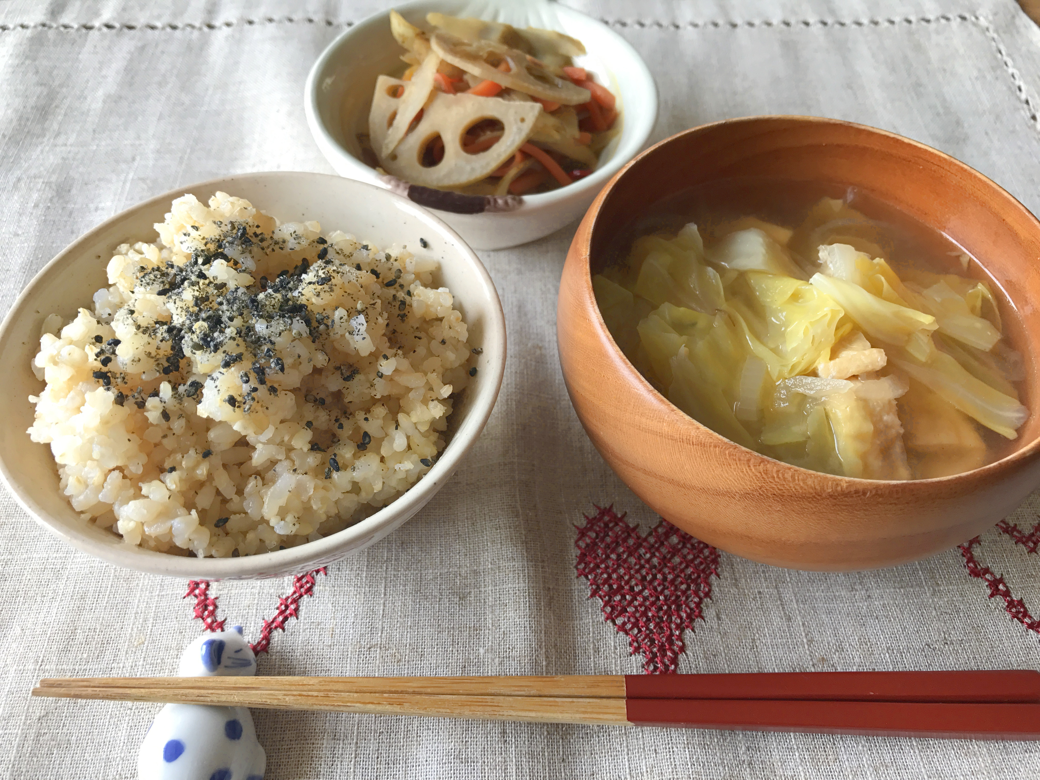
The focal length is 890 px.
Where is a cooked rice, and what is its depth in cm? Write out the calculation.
Position in the image: (248, 383)
Opposite edges: (29, 433), (466, 333)
Size in pixels = sqrt((466 - 29)^2 + (433 - 333)^2) = 448 px
Physical size ≈ 10.3 cm
Distance = focal length * physical size / size in pixels = 890 * 10.3 / 448 = 20.5 cm
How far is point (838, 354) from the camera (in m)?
0.21
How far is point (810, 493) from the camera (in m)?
0.17
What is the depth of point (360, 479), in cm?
20.0
